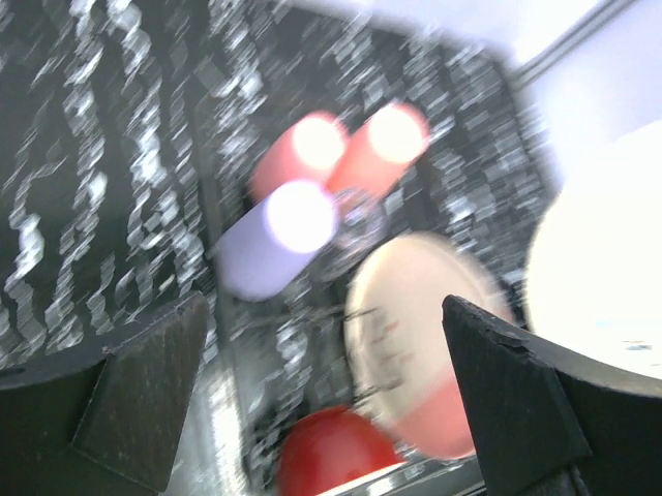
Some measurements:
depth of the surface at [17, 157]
The surface at [17, 157] sits about 39.4 cm away.
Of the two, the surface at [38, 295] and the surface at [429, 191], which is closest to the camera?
That would be the surface at [38, 295].
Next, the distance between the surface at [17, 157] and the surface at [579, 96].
Around 93.2 cm, point to point.
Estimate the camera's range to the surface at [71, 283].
Approximately 38.0 cm.
